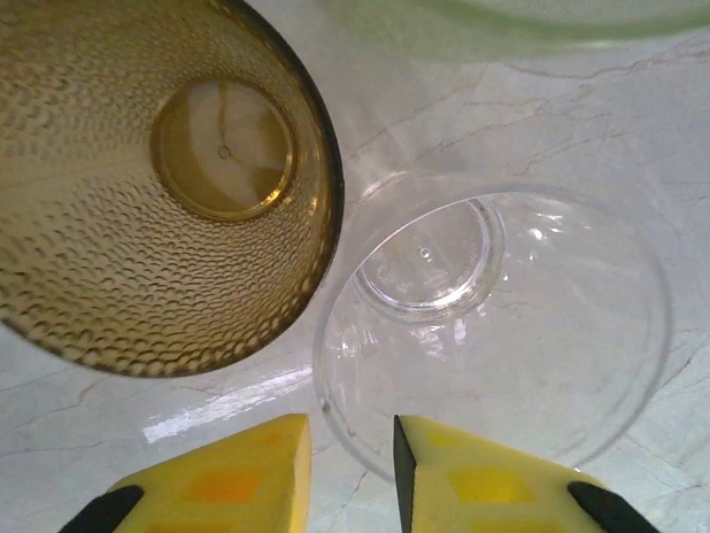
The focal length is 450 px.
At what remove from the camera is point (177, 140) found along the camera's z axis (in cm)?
14.5

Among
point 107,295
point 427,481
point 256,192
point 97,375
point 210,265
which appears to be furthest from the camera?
point 97,375

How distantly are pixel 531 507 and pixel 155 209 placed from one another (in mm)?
121

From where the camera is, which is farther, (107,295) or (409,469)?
(107,295)

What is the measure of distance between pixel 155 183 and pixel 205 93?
0.106ft

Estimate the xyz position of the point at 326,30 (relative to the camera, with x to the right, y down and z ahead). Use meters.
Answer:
(-0.009, -0.073, 0.139)

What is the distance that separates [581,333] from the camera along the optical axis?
18.1 cm

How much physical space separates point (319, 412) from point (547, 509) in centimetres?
13.9

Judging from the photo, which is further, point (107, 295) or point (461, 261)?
point (461, 261)

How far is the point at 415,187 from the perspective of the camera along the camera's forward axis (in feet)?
0.517

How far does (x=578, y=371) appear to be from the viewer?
18.8cm

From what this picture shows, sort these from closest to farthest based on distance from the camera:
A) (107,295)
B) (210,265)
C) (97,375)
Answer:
(107,295) → (210,265) → (97,375)

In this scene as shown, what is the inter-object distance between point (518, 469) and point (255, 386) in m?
0.132

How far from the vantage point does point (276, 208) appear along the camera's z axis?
0.152 meters

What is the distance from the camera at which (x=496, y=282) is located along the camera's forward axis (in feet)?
0.563

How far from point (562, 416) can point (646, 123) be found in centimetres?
12.1

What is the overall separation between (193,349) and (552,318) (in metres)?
0.140

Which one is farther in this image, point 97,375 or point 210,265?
point 97,375

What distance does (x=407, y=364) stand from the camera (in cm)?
18.2

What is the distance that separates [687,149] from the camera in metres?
0.158

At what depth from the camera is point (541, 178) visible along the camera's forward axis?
6.25 inches

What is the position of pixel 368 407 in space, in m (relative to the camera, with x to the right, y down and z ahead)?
(0.005, 0.059, 0.188)

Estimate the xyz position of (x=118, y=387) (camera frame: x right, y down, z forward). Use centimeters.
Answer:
(-9.5, 4.9, 17.9)
